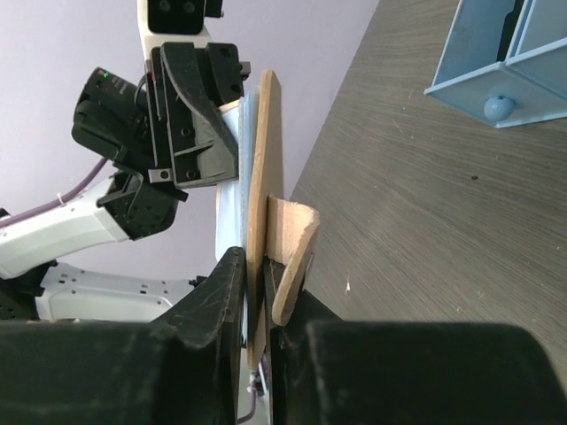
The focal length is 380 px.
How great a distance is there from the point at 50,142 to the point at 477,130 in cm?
70.0

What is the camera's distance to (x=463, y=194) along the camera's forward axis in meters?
0.345

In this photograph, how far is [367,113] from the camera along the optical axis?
56.5 cm

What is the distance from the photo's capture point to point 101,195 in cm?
38.5

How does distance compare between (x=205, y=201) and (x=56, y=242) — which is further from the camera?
(x=205, y=201)

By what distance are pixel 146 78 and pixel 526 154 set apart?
29.0 centimetres

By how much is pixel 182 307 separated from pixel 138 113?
285 millimetres

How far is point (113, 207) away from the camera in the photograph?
0.376m

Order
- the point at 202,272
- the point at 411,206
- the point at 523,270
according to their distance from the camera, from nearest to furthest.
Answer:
the point at 523,270 → the point at 411,206 → the point at 202,272

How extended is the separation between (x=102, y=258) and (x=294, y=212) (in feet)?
2.628

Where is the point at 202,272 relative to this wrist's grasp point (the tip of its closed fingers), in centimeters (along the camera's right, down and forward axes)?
(-17.2, 11.7, 70.3)

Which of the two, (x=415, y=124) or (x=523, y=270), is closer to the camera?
(x=523, y=270)

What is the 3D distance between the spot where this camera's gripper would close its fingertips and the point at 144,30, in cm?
21.5

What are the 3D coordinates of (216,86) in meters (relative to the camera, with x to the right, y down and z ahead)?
(-0.045, -0.085, 0.256)

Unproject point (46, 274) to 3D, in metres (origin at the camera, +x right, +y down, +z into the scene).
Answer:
(-0.304, 0.079, 0.472)

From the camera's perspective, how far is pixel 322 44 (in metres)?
0.730

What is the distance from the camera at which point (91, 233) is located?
400 millimetres

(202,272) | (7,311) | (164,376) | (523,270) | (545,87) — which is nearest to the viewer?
(164,376)

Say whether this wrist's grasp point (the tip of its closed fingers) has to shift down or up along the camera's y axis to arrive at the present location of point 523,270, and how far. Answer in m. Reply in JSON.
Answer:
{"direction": "down", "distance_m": 0.023}

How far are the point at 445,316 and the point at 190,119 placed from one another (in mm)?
254

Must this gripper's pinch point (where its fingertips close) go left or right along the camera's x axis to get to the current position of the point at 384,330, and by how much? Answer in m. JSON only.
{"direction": "right", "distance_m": 0.020}

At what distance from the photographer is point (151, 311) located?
49.4 cm

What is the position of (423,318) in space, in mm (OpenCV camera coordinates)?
(121, 92, 340)

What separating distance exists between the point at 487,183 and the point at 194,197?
0.586 m

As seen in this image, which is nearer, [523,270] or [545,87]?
[545,87]

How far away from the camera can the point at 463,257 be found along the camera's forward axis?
0.322m

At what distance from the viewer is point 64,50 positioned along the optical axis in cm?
64.5
